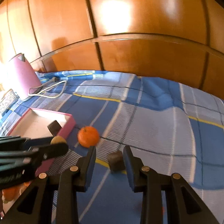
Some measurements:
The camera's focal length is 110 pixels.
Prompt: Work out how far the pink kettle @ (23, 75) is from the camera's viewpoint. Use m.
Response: approximately 0.340 m

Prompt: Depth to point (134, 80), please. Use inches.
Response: approximately 12.0 in

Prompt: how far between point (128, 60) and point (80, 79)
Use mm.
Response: approximately 209 mm

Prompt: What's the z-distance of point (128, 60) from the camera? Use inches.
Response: approximately 13.3 in

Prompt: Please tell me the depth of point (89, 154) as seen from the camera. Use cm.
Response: approximately 9.6 cm

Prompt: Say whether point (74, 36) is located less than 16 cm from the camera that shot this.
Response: no

